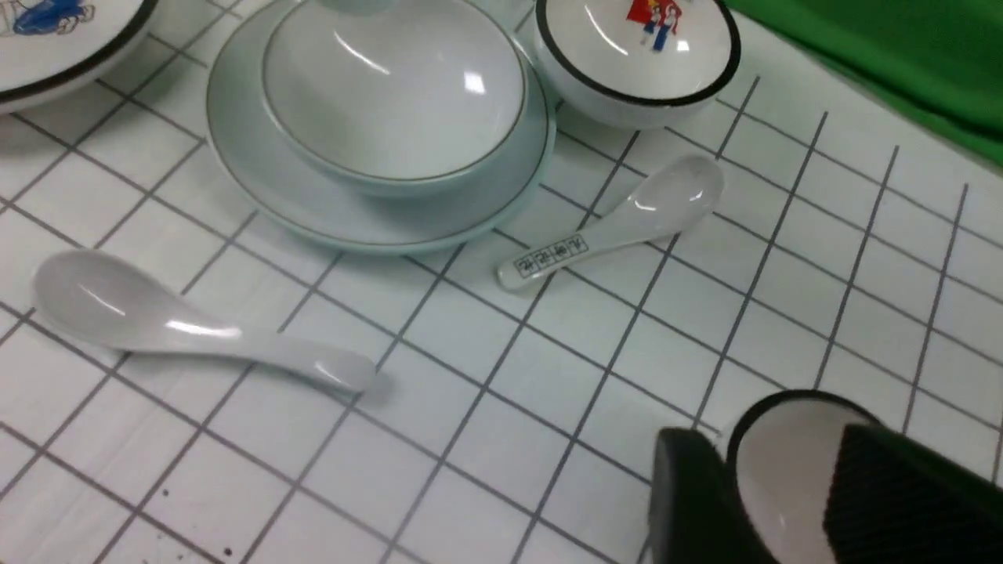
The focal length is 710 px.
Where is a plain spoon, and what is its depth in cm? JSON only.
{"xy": [677, 194], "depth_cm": 37.6}
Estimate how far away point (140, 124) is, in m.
0.366
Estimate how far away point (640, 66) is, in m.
0.407
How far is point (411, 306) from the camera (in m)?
0.344
